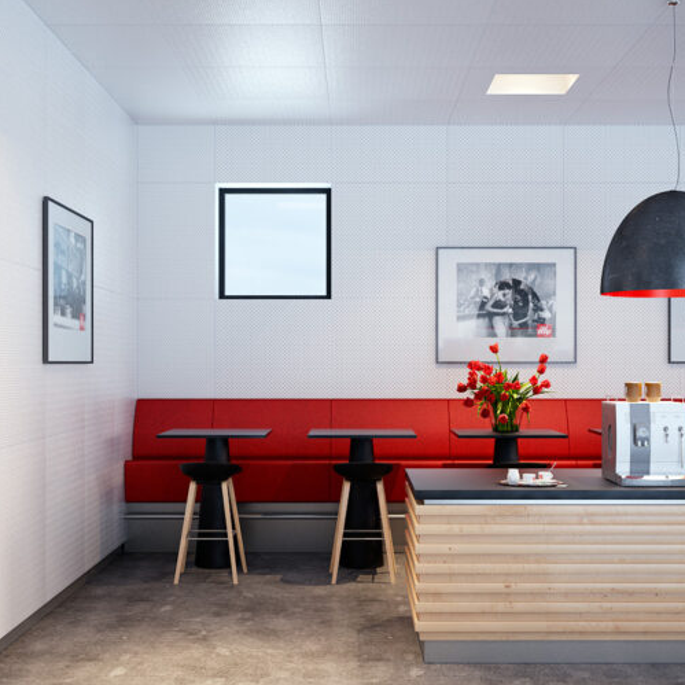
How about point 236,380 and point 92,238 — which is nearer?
point 92,238

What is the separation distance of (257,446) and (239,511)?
540 millimetres

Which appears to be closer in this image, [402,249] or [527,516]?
[527,516]

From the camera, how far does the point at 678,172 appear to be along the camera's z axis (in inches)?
231

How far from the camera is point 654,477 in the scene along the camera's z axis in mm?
3588

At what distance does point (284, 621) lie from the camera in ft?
14.0

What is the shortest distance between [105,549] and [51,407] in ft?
4.78

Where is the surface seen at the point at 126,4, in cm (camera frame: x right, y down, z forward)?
(-116, -181, 423)

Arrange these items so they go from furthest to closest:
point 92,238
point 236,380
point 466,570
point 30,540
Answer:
point 236,380
point 92,238
point 30,540
point 466,570

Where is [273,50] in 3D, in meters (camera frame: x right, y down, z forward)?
(-0.42, -1.78, 4.79)

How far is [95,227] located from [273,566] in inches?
105

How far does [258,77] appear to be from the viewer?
527cm

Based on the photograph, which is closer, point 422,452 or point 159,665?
point 159,665

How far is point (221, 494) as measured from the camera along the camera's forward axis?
535 cm

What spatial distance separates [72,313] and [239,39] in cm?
193

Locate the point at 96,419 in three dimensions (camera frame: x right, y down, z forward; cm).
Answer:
(-168, 53, 533)

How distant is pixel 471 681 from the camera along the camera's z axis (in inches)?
133

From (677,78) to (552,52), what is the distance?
1.05 m

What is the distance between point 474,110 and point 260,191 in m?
1.84

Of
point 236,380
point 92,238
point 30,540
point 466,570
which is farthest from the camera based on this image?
point 236,380

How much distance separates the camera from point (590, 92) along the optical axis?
5.55 m

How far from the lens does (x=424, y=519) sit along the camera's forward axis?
349cm

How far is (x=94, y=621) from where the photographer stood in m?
4.30
